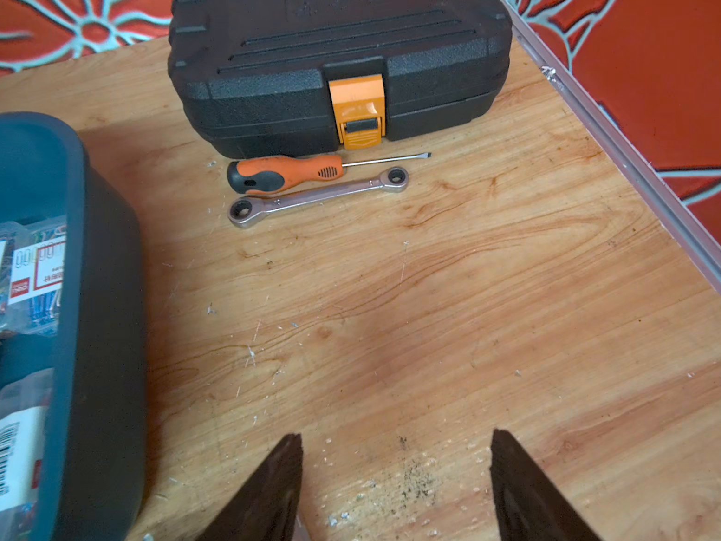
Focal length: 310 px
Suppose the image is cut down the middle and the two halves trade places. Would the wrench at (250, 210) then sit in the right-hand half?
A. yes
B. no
A
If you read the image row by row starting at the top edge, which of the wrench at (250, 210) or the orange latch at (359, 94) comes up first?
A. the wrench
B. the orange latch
B
